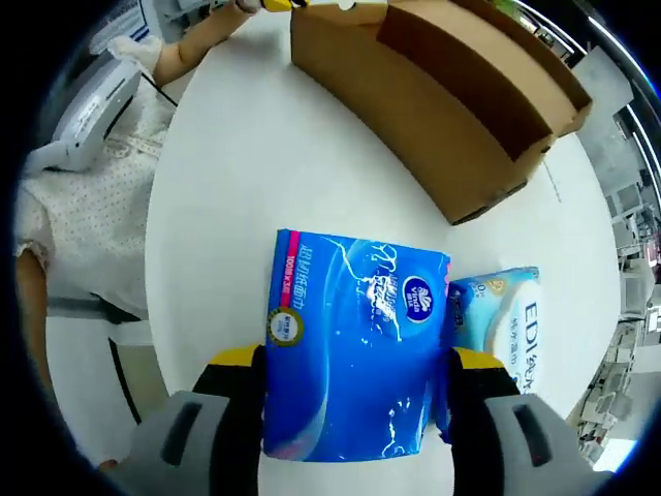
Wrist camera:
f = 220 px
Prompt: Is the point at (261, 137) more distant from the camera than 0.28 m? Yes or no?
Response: No.

